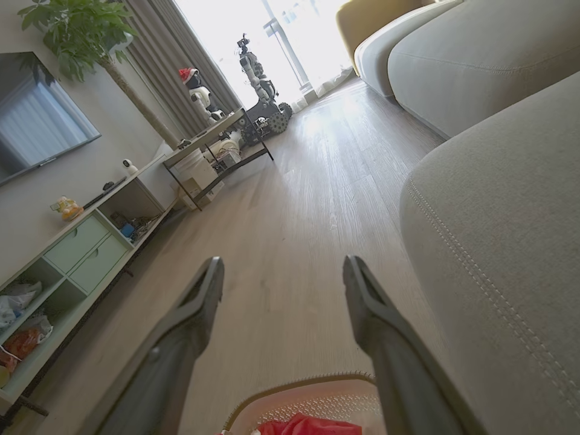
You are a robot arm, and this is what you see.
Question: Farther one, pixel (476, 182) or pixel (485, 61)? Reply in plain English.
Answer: It's pixel (485, 61).

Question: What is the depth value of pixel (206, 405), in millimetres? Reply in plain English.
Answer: Looks like 768 millimetres.

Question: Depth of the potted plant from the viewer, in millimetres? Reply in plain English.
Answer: I'd say 2658 millimetres.

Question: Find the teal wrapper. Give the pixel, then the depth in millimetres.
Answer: I can't find the teal wrapper in this picture.

